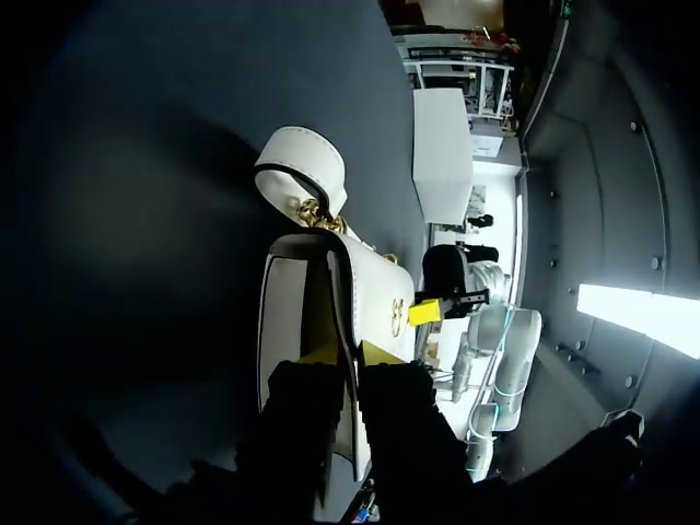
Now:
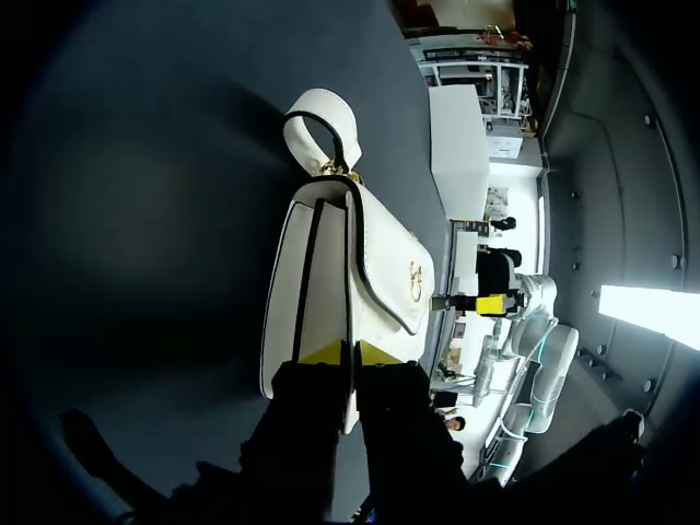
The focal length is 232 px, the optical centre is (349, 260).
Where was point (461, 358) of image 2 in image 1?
[438, 353]
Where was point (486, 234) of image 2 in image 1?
[462, 231]
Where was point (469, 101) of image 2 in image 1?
[455, 107]
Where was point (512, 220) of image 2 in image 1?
[489, 217]
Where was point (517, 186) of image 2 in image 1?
[496, 184]
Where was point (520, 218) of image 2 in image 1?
[497, 215]
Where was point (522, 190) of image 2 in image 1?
[500, 188]
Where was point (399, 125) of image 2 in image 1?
[384, 137]
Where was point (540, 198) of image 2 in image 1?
[519, 196]
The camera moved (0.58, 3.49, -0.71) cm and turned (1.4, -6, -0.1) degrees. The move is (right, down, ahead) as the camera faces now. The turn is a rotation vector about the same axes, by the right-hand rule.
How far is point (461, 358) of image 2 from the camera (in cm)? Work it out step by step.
Match in image 1: (438, 353)
Lens distortion: too large to triangulate
Depth ~ 442.5 cm
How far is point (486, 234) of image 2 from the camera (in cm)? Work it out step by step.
Match in image 1: (462, 231)
Lens distortion: too large to triangulate
Depth ~ 480.8 cm
